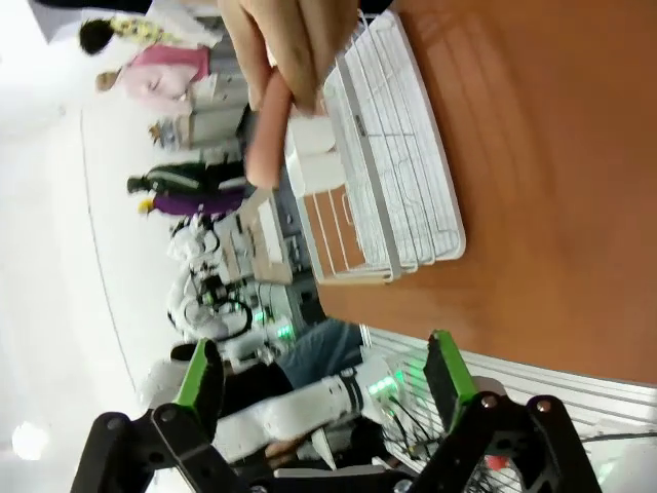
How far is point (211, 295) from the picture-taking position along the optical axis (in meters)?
1.07

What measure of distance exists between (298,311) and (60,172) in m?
4.67

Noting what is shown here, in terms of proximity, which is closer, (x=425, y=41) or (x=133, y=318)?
(x=425, y=41)

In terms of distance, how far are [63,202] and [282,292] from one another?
428.6cm

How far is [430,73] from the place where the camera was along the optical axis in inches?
20.04

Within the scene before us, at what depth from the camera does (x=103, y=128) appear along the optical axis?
474.1cm

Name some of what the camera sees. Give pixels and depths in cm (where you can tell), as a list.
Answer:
- rack [385,154]: 65.2 cm
- pink handle [265,129]

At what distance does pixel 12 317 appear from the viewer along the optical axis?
3.87m

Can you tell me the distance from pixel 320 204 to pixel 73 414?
5.27 m

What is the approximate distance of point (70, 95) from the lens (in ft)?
14.07

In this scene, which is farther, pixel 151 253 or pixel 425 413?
pixel 151 253

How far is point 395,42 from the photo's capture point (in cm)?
52.8

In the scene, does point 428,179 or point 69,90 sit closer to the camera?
point 428,179

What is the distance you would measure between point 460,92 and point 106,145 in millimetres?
5732

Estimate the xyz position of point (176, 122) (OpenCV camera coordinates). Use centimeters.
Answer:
(-238.8, -203.1, 523.8)

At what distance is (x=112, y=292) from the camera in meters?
4.58

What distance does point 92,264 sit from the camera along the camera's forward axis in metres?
4.51

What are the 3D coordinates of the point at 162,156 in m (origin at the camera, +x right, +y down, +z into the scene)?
(-2.552, -1.479, 5.200)
